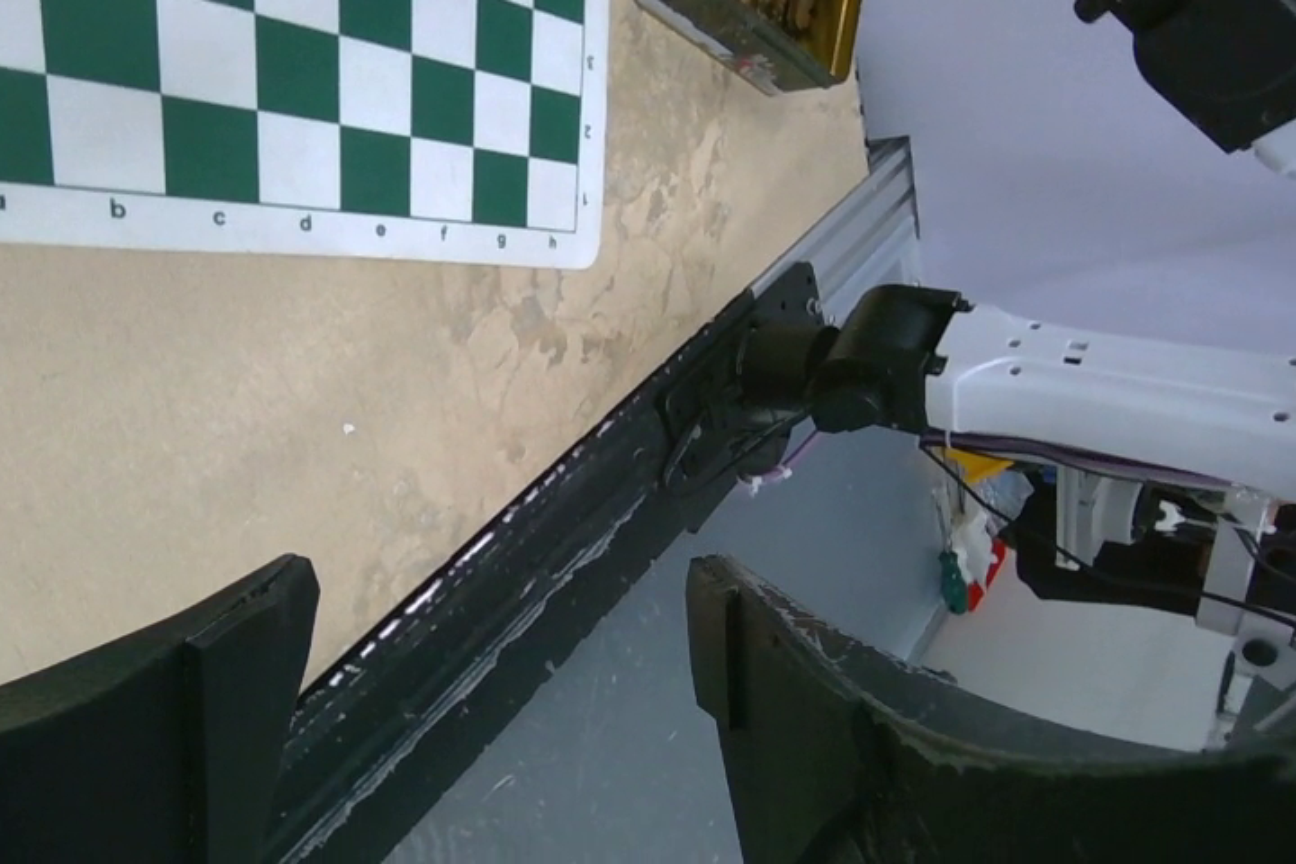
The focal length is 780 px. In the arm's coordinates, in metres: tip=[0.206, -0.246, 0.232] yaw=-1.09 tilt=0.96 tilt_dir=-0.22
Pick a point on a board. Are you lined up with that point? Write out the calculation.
Board: pixel (288, 126)
Spot straight below the gripper: (151, 436)
Gap right in the picture ≈ 0.061 m
Gap up in the picture ≈ 0.127 m
Picture right, in the arm's axes = (cos(yaw), sin(yaw)) = (cos(-1.09), sin(-1.09)) = (0.462, -0.887)
Picture up, in the arm's axes = (-sin(yaw), cos(yaw)) = (0.887, 0.462)
Move = gap right · picture right + gap up · picture up = 0.061 · (0.462, -0.887) + 0.127 · (0.887, 0.462) = (0.141, 0.005) m
New position = tip + move = (0.206, -0.246) + (0.141, 0.005) = (0.347, -0.241) m
Length of the move = √(0.141² + 0.005²) = 0.141 m
Lined up (within 0.02 m)? 0.141 ≥ 0.02, so no
